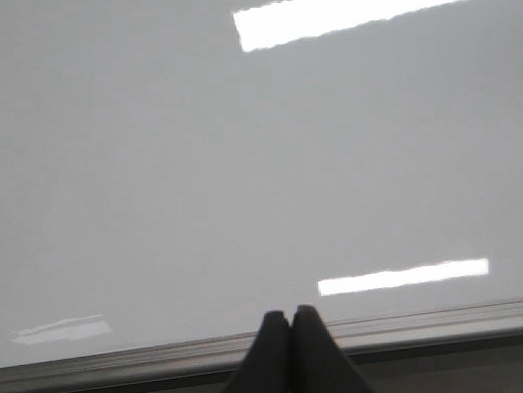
Relative to my fingers, the whiteboard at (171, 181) is on my left.
Measured along the approach axis, the fingertips are short of the whiteboard by 0.235 meters.
